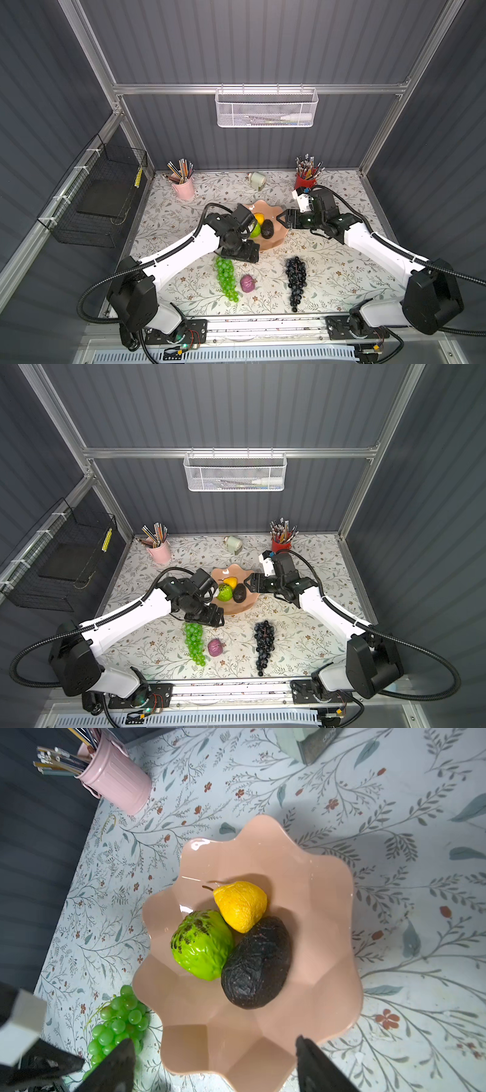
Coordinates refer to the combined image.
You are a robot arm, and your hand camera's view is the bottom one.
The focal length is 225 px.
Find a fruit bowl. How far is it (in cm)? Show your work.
Pixel: (324, 936)
Edge pixels: (181, 1075), (316, 855)
Apparent size = √((316 − 181)² + (1075 − 855)²) = 258 px
Physical size ≈ 22.9 cm
Depth = focal length × physical size / apparent size = 225 × 22.9 / 258 = 20.0 cm
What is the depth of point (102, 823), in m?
0.570
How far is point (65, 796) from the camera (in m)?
0.594
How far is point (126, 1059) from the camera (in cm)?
9.1
